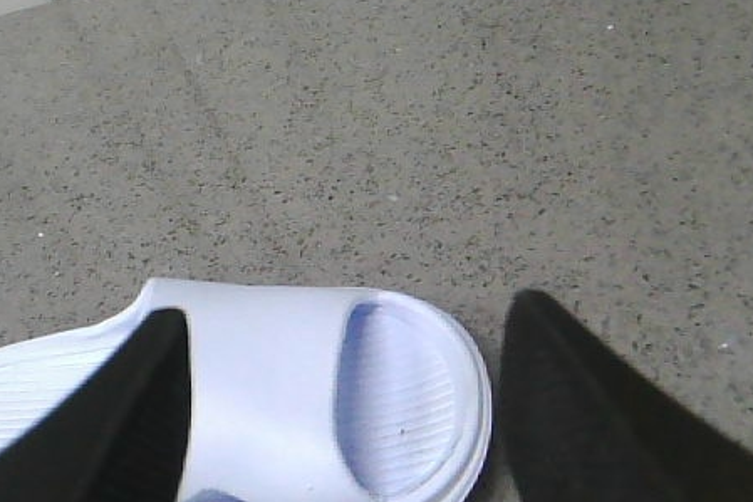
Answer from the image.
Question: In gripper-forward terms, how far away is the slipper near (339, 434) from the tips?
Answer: 11.9 centimeters

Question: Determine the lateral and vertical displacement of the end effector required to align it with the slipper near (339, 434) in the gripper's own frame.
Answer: 0.2 centimeters left, 11.5 centimeters down

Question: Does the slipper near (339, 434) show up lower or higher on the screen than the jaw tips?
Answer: lower

